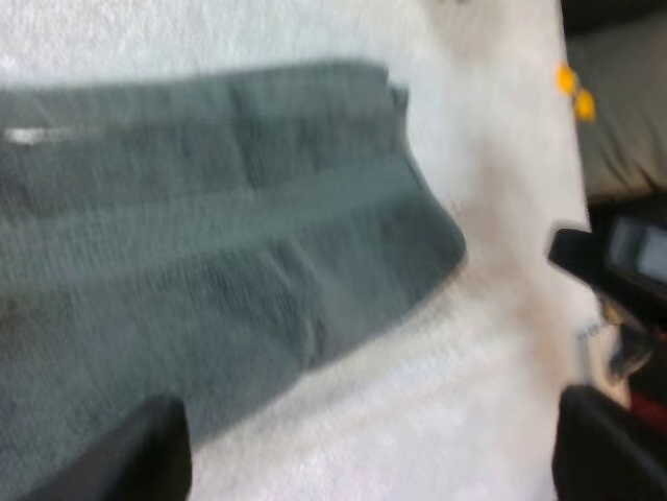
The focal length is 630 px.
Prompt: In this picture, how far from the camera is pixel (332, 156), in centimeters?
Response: Somewhere near 34.0 centimeters.

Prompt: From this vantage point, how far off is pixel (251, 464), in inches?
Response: Around 10.8 inches.

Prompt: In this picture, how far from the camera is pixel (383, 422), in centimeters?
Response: I'd estimate 34.7 centimeters.

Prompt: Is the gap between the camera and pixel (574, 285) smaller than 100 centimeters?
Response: Yes.

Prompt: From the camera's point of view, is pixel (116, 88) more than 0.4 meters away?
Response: No.

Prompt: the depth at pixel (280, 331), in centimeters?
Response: Its depth is about 29.6 centimeters.

